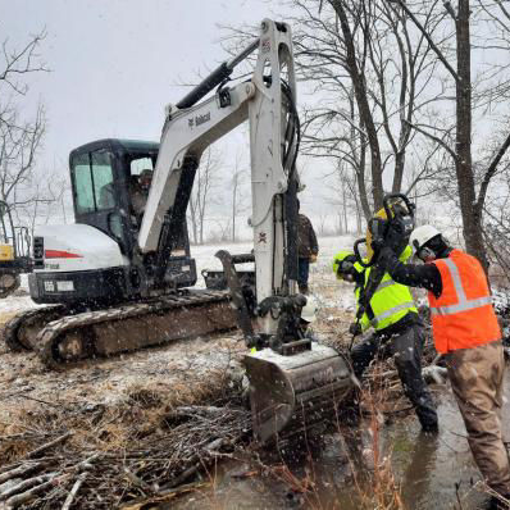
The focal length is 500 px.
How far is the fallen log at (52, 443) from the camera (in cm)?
410.9
